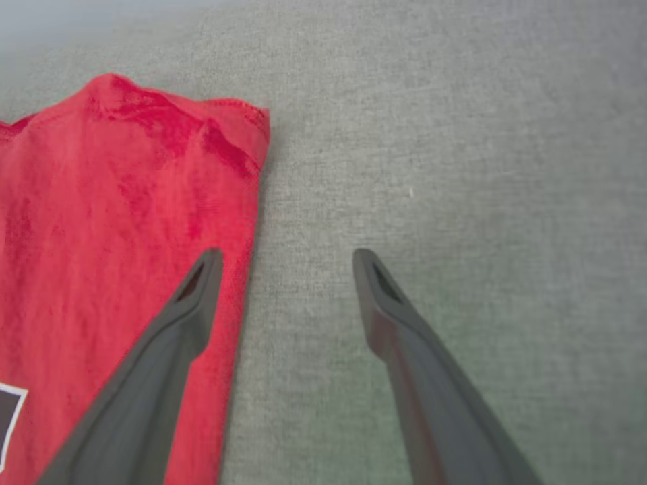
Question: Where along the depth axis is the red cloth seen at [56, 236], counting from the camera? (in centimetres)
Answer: The range from the camera to the red cloth seen at [56, 236] is 14.8 cm.

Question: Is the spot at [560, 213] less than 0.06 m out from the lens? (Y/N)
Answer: N

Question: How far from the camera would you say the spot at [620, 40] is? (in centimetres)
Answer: Measured from the camera, the spot at [620, 40] is 17.1 cm away.

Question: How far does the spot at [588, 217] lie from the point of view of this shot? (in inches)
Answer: The camera sees the spot at [588, 217] at a depth of 5.6 in.

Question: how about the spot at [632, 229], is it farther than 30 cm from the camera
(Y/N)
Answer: N

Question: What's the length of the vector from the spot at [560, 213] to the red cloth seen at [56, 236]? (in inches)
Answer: Straight-line distance, the spot at [560, 213] to the red cloth seen at [56, 236]: 9.0 in.

